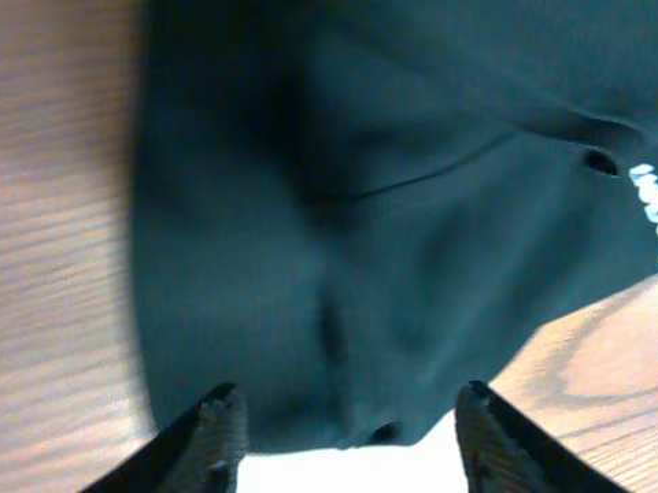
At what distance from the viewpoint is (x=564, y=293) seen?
0.193m

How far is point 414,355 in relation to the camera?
0.592 ft

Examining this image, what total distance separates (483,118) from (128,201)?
128 millimetres

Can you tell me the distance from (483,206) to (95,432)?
168 mm

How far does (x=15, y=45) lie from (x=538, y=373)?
0.233m

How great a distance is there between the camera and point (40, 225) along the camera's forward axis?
143 millimetres

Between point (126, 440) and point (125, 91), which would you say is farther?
point (126, 440)

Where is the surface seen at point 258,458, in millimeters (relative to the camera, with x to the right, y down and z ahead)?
(-29, 87, 183)

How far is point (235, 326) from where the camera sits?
0.544ft

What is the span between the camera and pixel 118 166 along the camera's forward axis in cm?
14.3

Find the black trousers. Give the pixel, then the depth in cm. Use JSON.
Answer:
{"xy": [390, 206], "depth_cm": 16.5}

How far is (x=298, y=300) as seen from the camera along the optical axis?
0.168 meters

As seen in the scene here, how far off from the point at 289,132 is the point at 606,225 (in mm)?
142

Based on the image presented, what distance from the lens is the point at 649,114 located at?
17.9cm

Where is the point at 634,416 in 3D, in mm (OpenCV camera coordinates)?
(164, 92, 229)

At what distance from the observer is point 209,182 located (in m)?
0.150

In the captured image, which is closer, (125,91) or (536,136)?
(125,91)

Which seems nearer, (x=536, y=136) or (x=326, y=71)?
(x=326, y=71)
